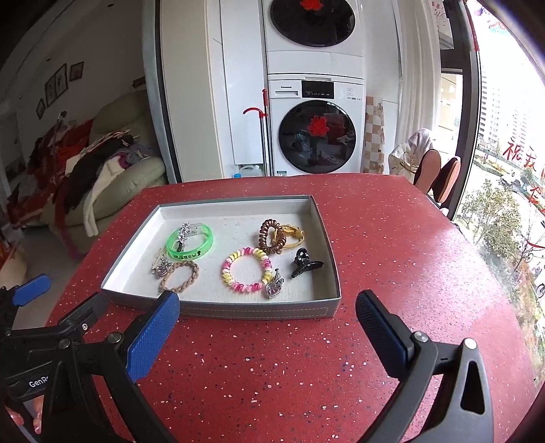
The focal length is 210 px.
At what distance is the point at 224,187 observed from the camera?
483 mm

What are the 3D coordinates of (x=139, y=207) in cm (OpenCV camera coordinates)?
(-31.6, -6.3, 45.0)

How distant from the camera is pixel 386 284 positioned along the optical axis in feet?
0.758

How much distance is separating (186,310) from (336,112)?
4.234ft

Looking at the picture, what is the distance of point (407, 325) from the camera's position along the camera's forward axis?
179 millimetres

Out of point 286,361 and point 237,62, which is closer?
point 286,361

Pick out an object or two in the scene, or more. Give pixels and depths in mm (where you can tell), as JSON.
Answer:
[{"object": "window", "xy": [511, 170]}, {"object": "braided tan bracelet", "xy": [180, 275]}, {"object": "green bangle", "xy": [190, 243]}, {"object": "brown coil tie", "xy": [271, 236]}, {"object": "grey tray", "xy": [259, 312], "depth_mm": 196}, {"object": "pink-yellow coil bracelet", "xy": [246, 269]}]

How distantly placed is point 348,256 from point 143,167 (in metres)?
1.066

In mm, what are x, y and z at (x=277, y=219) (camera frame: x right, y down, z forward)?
(19, -21, 354)

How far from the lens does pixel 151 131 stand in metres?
1.169

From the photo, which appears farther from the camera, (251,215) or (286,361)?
(251,215)

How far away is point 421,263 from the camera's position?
0.247 m

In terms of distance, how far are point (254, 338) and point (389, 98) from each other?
1.637 m

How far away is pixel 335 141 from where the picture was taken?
1.181m

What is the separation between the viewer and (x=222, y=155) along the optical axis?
1.086 metres

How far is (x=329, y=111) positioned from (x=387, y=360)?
4.315 feet

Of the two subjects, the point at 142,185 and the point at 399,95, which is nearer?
the point at 142,185

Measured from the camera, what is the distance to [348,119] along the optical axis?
108.3cm
